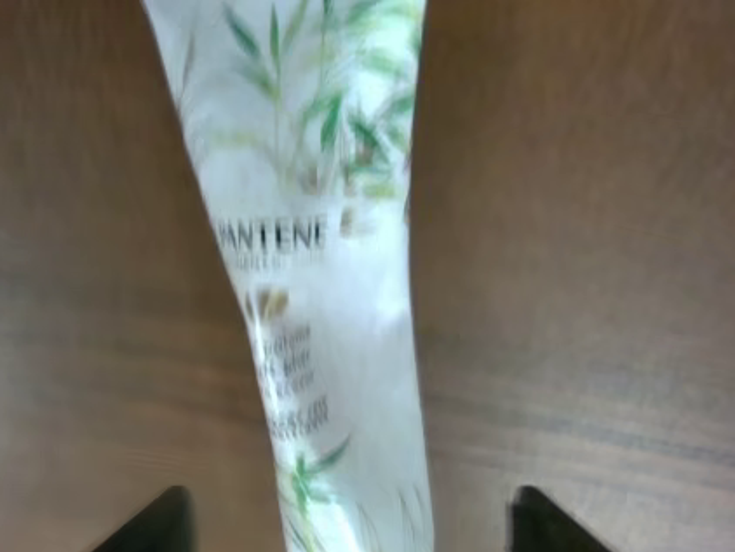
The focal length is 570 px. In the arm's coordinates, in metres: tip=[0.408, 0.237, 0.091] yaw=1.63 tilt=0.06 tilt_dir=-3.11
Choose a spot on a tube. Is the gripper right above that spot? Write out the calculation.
Tube: pixel (291, 70)
Spot straight below the gripper: (343, 418)
Offset right in the image ~ -0.010 m
Offset up in the image ~ 0.072 m
Image right, in the arm's axes = (cos(yaw), sin(yaw)) = (cos(1.63), sin(1.63)) = (-0.059, 0.998)
Image up, in the arm's axes = (-sin(yaw), cos(yaw)) = (-0.998, -0.059)
Move = offset right * image right + offset up * image up = -0.010 * (-0.059, 0.998) + 0.072 * (-0.998, -0.059) = (-0.071, -0.014) m
Target = tip + move = (0.408, 0.237) + (-0.071, -0.014) = (0.337, 0.223) m
Length of the move = sqrt((-0.071)**2 + (-0.014)**2) = 0.072 m
Lined up (within 0.02 m)? 0.072 >= 0.02, so no
